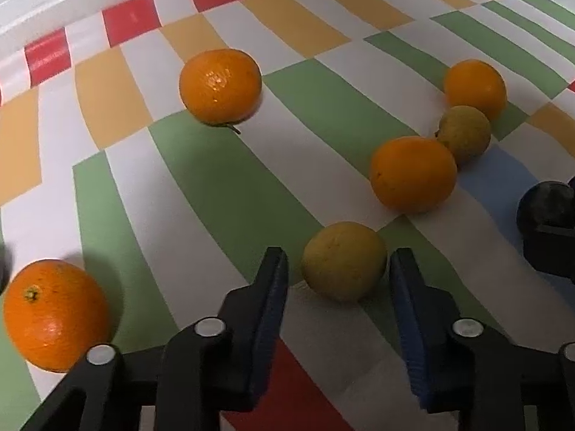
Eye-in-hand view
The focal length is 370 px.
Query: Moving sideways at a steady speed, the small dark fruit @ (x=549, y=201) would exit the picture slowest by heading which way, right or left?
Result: left
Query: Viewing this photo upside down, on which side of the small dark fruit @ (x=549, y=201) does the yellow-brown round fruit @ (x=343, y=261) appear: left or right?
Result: right
